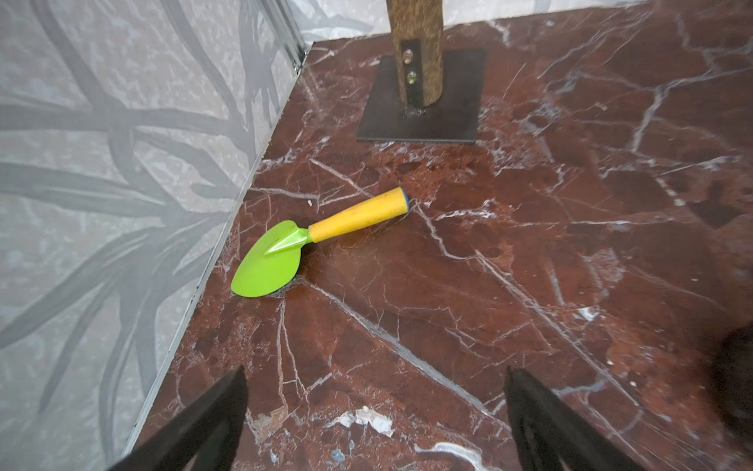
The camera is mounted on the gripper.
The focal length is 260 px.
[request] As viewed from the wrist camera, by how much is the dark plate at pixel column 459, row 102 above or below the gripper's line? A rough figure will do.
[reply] up: 3in
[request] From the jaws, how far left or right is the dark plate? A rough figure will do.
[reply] right: 4in
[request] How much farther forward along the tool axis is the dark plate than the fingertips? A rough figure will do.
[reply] 11in
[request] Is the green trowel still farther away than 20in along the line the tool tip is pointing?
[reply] no
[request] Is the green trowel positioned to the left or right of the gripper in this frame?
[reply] left
